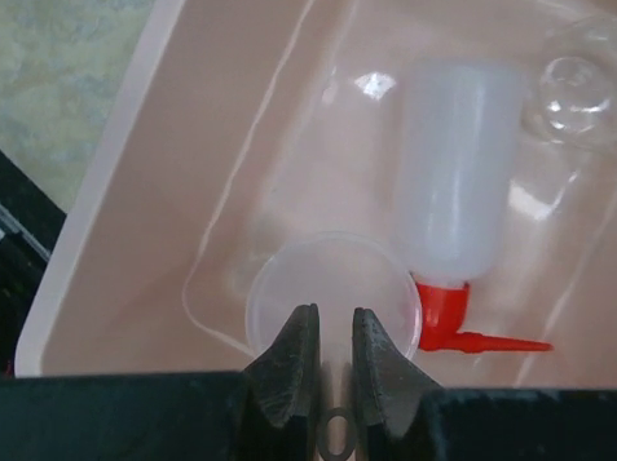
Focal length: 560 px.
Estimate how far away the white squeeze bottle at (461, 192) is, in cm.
28.1
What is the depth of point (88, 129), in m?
0.362
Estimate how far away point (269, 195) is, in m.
0.340
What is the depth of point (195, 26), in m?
0.207
